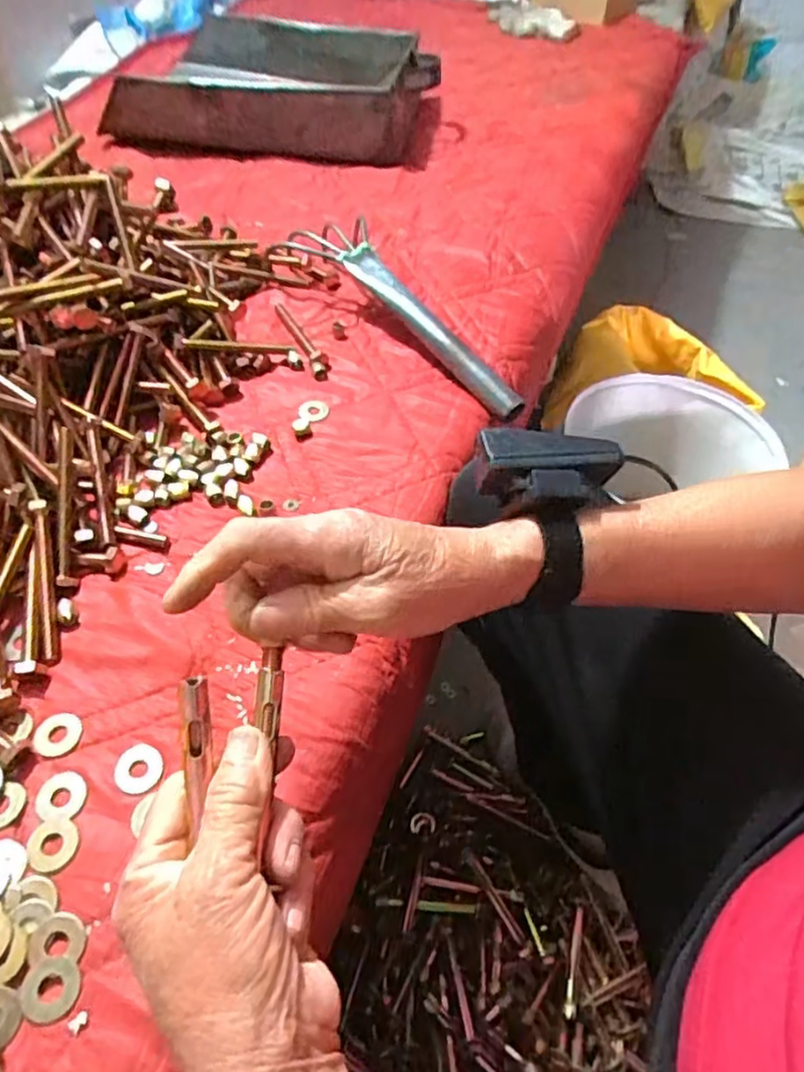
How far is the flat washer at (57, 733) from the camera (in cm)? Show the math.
Opposite edges: (33, 735), (81, 735)
Actual size ≈ 2.7 cm
Apparent size = 81 − 33 = 48 px
Focal length ≈ 650 px
Depth = focal length × actual size / apparent size = 650 × 2.7 / 48 = 36.6 cm
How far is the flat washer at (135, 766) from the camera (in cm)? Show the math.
Opposite edges: (138, 743), (138, 795)
Actual size ≈ 2.8 cm
Apparent size = 795 − 743 = 52 px
Depth = focal length × actual size / apparent size = 650 × 2.8 / 52 = 35.0 cm
